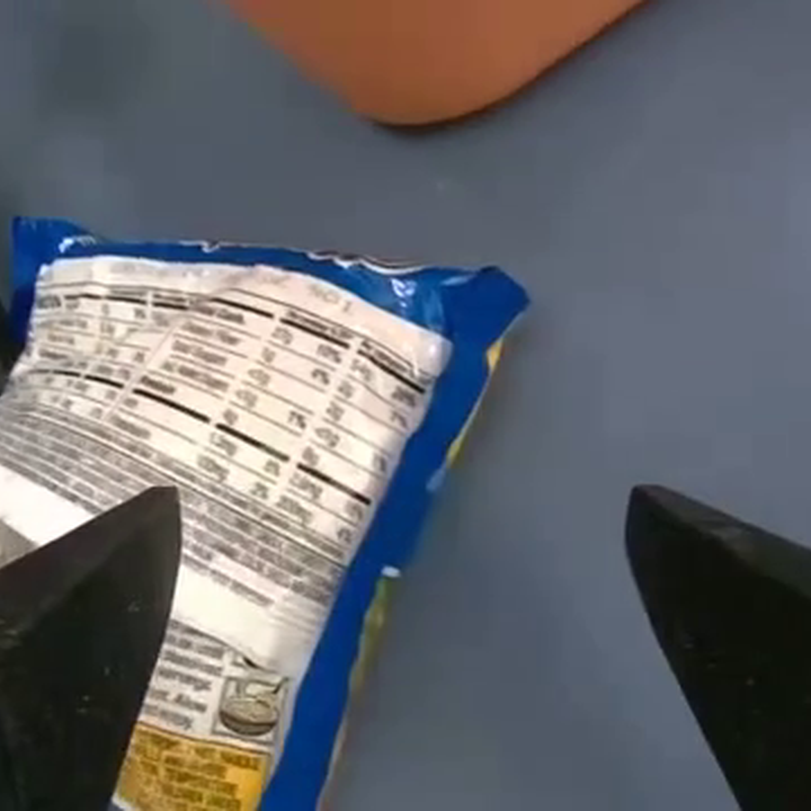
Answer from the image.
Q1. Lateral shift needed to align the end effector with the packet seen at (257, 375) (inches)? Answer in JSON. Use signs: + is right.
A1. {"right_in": -1.1}

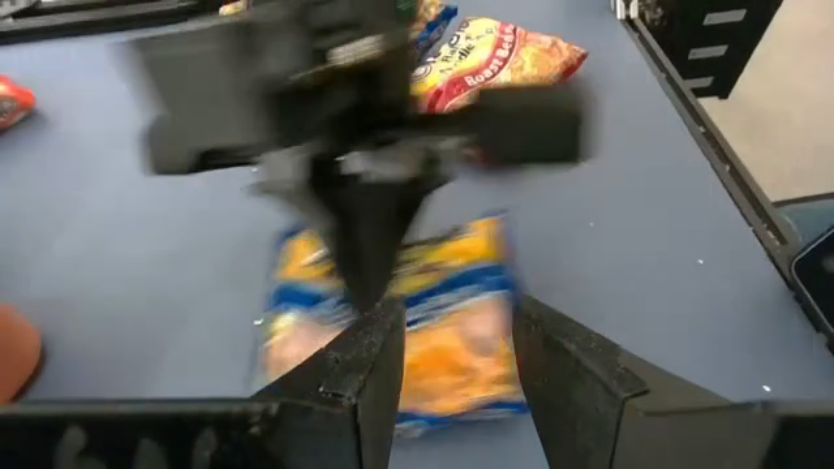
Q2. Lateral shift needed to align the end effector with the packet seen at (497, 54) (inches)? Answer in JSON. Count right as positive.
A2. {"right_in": 1.8}

